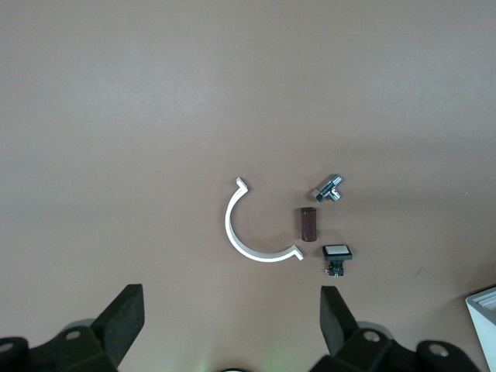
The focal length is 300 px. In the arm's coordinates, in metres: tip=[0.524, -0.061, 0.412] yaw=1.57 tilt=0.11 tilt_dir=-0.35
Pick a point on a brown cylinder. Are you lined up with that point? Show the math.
Brown cylinder: pixel (308, 213)
Going straight down, the gripper lands at: (253, 179)
Offset right in the picture ≈ 0.102 m
Offset up in the picture ≈ -0.062 m
Picture right, in the arm's axes = (cos(yaw), sin(yaw)) = (cos(1.57), sin(1.57)) = (0.001, 1.000)
Picture up, in the arm's axes = (-sin(yaw), cos(yaw)) = (-1.000, 0.001)
Move = offset right × picture right + offset up × picture up = 0.102 × (0.001, 1.000) + (-0.062) × (-1.000, 0.001) = (0.062, 0.102) m
New position = tip + move = (0.524, -0.061) + (0.062, 0.102) = (0.586, 0.041) m
Length of the move = √(0.062² + 0.102²) = 0.119 m
Lined up (within 0.02 m)? 0.119 ≥ 0.02, so no
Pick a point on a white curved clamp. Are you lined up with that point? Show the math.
White curved clamp: pixel (264, 257)
Going straight down, the gripper lands at: (253, 179)
Offset right in the picture ≈ 0.019 m
Offset up in the picture ≈ -0.154 m
Picture right, in the arm's axes = (cos(yaw), sin(yaw)) = (cos(1.57), sin(1.57)) = (0.001, 1.000)
Picture up, in the arm's axes = (-sin(yaw), cos(yaw)) = (-1.000, 0.001)
Move = offset right × picture right + offset up × picture up = 0.019 × (0.001, 1.000) + (-0.154) × (-1.000, 0.001) = (0.154, 0.019) m
New position = tip + move = (0.524, -0.061) + (0.154, 0.019) = (0.678, -0.042) m
Length of the move = √(0.154² + 0.019²) = 0.155 m
Lined up (within 0.02 m)? 0.155 ≥ 0.02, so no
